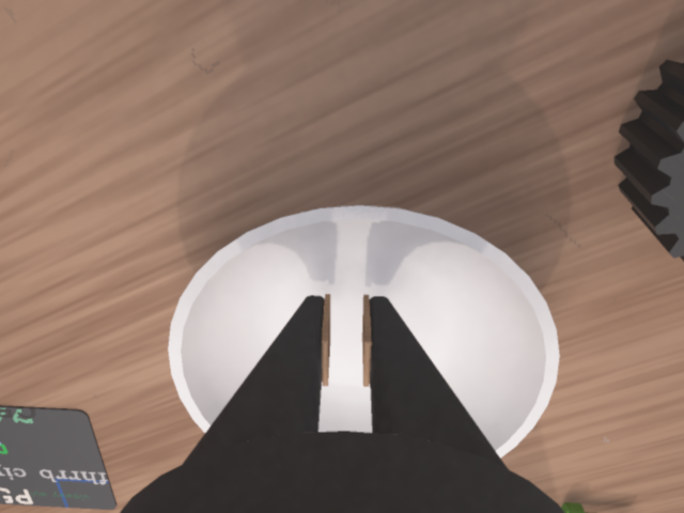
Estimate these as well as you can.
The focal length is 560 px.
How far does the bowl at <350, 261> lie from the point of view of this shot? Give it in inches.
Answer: 5.7
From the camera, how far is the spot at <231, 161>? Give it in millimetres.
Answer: 137
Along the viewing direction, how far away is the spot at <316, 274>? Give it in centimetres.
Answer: 14.8
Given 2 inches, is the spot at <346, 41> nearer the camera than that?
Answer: No.
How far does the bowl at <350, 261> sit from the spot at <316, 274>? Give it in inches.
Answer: 0.4
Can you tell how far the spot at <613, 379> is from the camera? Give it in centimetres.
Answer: 16.8
